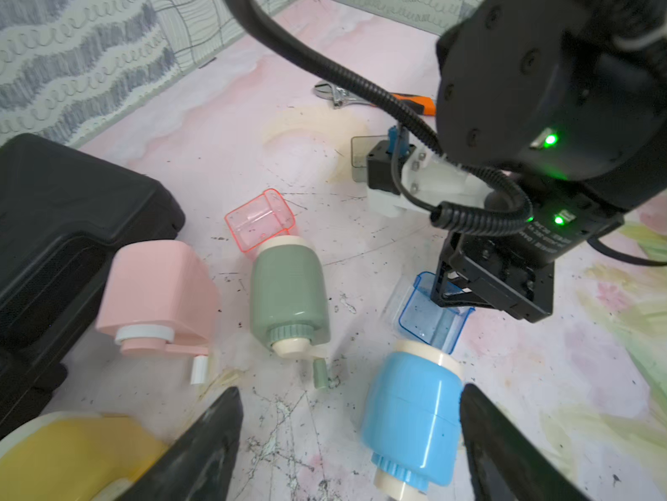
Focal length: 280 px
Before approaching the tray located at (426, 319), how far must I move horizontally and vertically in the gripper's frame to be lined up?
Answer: right: 7.4 cm / down: 9.9 cm
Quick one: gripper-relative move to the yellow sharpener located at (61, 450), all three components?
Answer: left: 16.2 cm / down: 8.1 cm / forward: 2.9 cm
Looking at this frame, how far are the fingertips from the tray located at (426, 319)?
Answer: 19.5 cm
